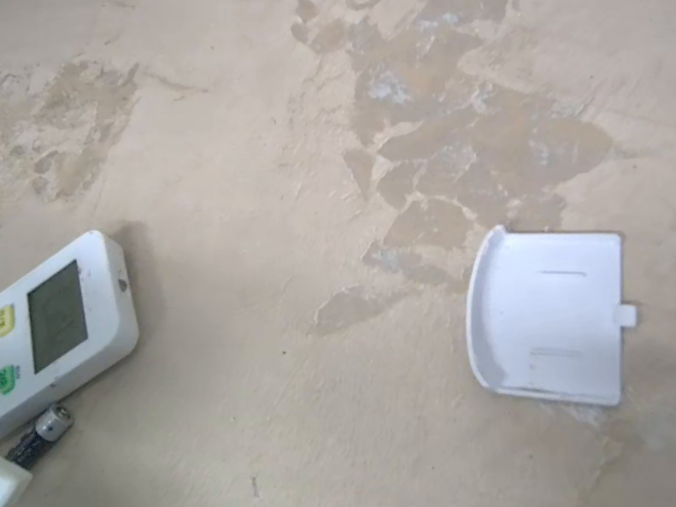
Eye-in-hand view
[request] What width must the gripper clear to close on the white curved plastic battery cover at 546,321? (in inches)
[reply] About 1.9 inches.
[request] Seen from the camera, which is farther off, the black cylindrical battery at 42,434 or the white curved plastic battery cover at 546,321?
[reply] That would be the black cylindrical battery.
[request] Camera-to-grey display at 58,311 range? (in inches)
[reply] 9.1 inches.
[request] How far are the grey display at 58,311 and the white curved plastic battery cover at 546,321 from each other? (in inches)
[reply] Looks like 7.3 inches.
